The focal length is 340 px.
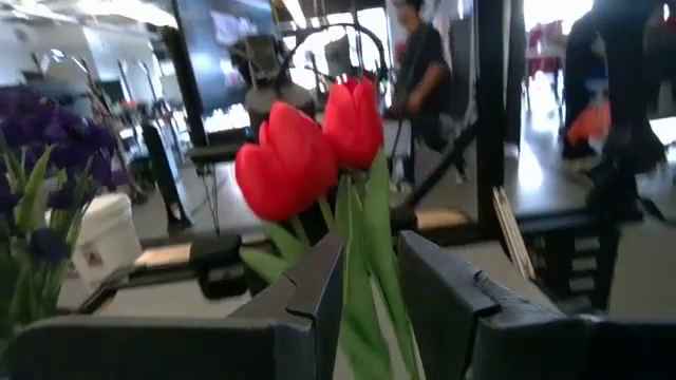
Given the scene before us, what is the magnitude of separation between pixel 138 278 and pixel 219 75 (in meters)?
0.779

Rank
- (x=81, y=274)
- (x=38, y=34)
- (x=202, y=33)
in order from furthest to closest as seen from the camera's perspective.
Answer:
(x=38, y=34) → (x=81, y=274) → (x=202, y=33)

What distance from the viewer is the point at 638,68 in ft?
1.810

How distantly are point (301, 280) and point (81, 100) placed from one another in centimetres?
480.5

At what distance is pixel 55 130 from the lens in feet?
0.776

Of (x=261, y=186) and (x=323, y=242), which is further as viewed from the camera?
(x=261, y=186)

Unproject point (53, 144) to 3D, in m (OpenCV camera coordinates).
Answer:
(-0.205, -0.035, 0.240)

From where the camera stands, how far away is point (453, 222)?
2.277ft

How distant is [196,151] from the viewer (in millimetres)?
1231

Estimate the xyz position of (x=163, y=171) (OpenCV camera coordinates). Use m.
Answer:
(-1.620, -0.200, 3.103)

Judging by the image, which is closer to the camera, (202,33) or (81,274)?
(202,33)

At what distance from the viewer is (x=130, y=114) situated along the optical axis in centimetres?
429.1

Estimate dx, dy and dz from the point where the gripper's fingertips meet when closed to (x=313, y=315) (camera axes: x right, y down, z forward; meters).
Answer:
(-0.015, 0.002, -0.051)

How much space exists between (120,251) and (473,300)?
260.5cm

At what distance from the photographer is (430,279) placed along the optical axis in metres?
0.078

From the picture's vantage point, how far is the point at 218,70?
3.870ft

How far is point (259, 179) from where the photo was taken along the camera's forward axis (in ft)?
0.592

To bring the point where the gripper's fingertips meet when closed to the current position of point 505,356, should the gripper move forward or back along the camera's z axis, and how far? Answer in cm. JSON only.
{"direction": "back", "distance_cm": 5.9}

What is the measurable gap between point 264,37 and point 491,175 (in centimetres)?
42.7

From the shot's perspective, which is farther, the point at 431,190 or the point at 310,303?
the point at 431,190

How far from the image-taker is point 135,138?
4306 millimetres

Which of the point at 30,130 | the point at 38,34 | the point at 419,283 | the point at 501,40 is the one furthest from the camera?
the point at 38,34

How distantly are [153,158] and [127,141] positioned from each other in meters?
1.548

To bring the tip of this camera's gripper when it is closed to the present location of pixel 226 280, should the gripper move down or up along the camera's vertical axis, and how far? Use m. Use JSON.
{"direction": "down", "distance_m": 0.052}

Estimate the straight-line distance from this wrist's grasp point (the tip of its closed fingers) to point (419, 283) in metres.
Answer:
0.026

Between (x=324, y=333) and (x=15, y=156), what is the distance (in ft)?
0.959

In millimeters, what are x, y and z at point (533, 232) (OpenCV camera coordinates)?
(353, 72, 622)
